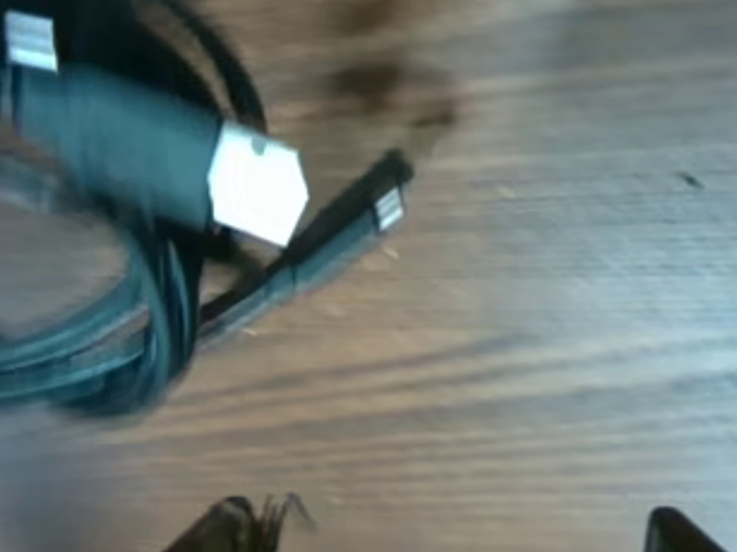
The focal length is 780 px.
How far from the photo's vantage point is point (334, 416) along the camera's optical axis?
28.4cm

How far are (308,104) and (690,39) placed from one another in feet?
0.33

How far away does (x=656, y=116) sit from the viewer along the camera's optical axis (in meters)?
0.18

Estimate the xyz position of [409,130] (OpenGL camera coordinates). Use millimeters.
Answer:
(11, 39, -207)

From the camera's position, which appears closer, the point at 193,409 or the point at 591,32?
the point at 591,32

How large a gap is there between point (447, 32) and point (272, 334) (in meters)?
0.13

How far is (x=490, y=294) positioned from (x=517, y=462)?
0.07 metres

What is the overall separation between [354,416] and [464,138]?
4.72 inches

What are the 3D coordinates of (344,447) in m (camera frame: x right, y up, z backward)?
(-0.008, -0.063, -0.292)

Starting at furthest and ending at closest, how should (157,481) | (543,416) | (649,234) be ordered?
1. (157,481)
2. (543,416)
3. (649,234)

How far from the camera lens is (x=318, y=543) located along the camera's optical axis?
334mm

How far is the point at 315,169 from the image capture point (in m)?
0.23

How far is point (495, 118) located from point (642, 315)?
69 millimetres

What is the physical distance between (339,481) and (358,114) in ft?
0.51

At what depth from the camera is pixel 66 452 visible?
368mm

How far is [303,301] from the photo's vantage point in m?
0.26

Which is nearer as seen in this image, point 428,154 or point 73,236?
point 428,154

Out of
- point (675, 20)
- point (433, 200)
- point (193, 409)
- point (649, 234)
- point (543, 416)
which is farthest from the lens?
point (193, 409)

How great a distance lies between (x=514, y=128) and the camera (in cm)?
19.5

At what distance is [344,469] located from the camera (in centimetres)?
30.0

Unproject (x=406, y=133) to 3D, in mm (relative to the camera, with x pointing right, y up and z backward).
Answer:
(11, 38, -208)

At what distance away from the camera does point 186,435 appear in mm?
325

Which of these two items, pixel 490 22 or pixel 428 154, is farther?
pixel 428 154
